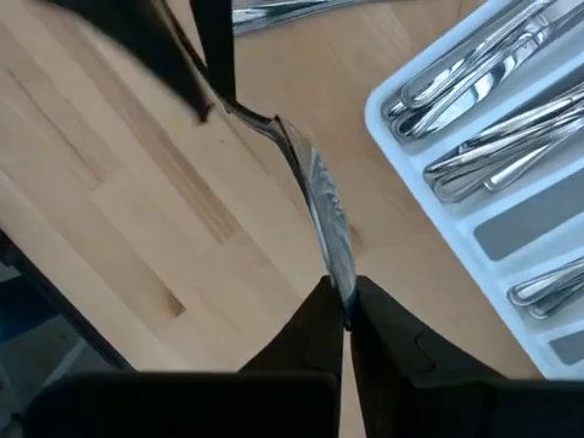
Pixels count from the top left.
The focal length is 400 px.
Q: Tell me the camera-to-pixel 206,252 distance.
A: 340 millimetres
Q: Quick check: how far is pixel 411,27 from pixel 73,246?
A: 332 millimetres
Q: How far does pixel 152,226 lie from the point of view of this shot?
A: 340 millimetres
